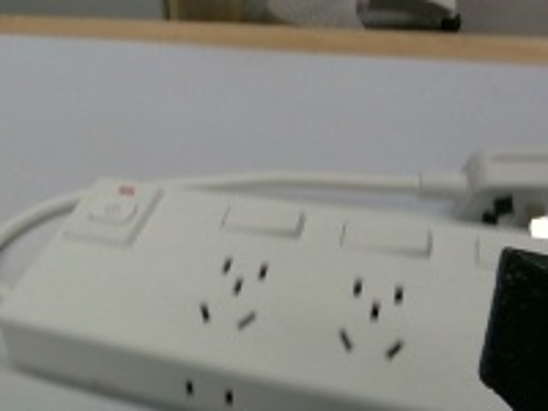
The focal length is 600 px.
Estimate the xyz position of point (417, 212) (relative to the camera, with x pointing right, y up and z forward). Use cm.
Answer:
(6.0, -0.3, 27.2)

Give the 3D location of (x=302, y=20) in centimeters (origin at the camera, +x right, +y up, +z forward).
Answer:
(7.6, 55.1, 185.0)

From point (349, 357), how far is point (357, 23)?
5.744 ft

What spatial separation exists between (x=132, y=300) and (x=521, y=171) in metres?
0.150

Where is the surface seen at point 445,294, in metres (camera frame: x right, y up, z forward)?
(0.053, -0.028, 0.199)

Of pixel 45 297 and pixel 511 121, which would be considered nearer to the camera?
pixel 45 297

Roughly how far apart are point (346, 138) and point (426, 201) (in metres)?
0.062

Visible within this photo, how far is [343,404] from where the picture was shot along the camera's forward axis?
169 millimetres

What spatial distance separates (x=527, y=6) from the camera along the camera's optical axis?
6.600ft

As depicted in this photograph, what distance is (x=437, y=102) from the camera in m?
0.351

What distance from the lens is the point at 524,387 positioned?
0.310 feet

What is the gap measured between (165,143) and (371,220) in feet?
0.447

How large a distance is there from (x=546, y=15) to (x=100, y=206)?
2.066 meters

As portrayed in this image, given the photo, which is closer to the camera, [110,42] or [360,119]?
[360,119]

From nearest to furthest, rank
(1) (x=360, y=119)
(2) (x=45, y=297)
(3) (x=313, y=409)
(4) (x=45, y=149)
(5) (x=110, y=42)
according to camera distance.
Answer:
1. (3) (x=313, y=409)
2. (2) (x=45, y=297)
3. (4) (x=45, y=149)
4. (1) (x=360, y=119)
5. (5) (x=110, y=42)

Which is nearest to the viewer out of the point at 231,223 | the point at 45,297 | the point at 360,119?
the point at 45,297

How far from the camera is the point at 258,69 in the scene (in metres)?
0.391

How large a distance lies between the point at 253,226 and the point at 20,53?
0.298 meters

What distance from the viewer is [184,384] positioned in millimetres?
180

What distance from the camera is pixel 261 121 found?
33.7 cm

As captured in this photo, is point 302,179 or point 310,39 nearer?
point 302,179

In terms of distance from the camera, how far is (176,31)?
50.6 centimetres

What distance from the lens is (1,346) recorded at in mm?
204
